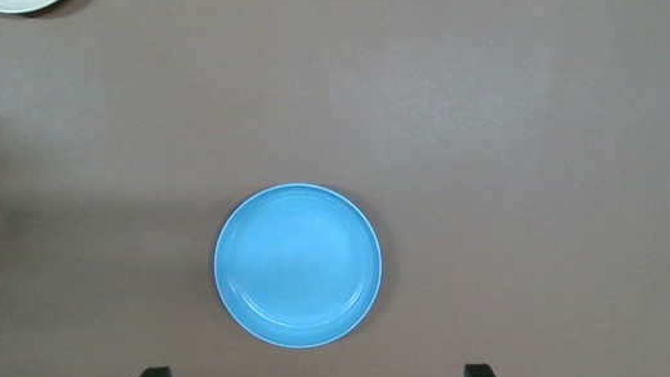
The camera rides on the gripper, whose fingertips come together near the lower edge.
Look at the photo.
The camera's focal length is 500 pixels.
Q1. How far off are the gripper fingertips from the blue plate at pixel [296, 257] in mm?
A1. around 439 millimetres

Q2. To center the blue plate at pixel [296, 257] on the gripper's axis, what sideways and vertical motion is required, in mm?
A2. left by 53 millimetres, down by 69 millimetres

